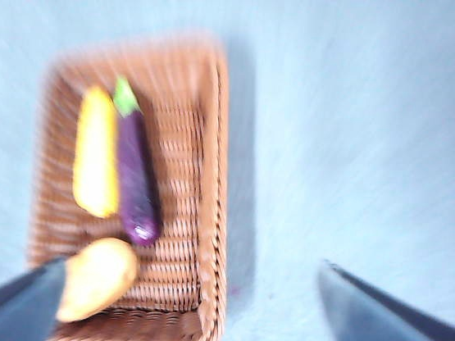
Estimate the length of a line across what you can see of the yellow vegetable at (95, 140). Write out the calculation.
True size ≈ 14.2 cm
Opposite edges: (95, 86), (95, 215)
Size in the image = 215 - 86 = 129 px
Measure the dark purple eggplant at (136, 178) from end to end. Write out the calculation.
True size ≈ 16.9 cm
Opposite edges: (130, 86), (142, 245)
Size in the image = √((142 - 130)² + (245 - 86)²) = 159 px
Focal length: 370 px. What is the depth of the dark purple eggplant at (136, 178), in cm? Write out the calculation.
Depth = focal length × true size / size in the image = 370 × 16.9 / 159 = 39.3 cm
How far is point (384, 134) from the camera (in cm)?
36.4
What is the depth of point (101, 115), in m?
0.38
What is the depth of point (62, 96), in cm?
38.7
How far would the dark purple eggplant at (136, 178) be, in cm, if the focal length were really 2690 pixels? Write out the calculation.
Depth = focal length × true size / size in the image = 2690 × 16.9 / 159 = 285.9 cm
